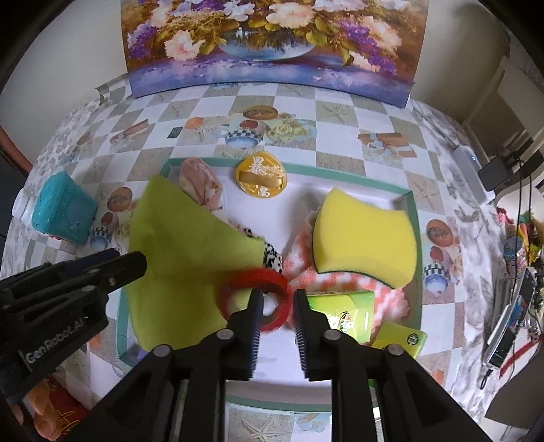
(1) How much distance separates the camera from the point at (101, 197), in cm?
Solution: It's 23.2 cm away.
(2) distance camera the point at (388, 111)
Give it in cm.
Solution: Estimated at 28.5 cm.
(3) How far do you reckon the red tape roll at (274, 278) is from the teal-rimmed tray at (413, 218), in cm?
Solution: Roughly 16.9 cm in a straight line.
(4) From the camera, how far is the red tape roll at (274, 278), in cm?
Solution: Its depth is about 14.3 cm.
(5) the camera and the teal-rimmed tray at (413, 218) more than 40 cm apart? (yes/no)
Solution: No
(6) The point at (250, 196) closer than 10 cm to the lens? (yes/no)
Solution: No
